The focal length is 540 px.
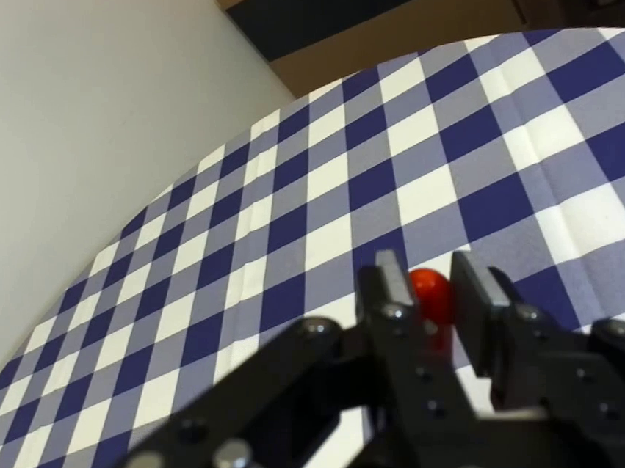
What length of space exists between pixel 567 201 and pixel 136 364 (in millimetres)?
390

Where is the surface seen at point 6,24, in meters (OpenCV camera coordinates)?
(-0.428, -0.295, 0.763)

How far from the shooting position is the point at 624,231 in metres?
0.28

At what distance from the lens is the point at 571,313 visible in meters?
0.27

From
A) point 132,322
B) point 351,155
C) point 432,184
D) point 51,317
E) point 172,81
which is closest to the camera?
point 432,184

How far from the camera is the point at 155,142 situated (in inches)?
36.47

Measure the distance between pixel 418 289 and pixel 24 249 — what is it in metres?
0.72

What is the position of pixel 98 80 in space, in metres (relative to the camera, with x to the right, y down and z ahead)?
(-0.339, -0.244, 0.859)

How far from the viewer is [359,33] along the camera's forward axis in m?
1.09

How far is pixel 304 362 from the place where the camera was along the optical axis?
10.9 cm

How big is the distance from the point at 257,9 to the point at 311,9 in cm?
11.7

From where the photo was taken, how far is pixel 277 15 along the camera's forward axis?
110.4 cm

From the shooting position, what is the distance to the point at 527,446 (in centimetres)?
8.9

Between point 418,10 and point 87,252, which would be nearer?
point 87,252

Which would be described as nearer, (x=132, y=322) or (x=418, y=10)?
(x=132, y=322)

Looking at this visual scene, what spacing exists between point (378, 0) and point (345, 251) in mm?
770

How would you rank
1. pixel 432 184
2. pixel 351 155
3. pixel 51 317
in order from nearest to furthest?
pixel 432 184 → pixel 351 155 → pixel 51 317

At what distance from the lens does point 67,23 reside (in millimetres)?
834

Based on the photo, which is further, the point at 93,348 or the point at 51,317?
the point at 51,317

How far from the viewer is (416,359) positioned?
0.10 meters

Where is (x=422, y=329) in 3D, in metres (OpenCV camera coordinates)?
(0.025, 0.022, 0.121)

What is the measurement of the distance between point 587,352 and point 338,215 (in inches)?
13.12

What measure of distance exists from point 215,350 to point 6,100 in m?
0.54
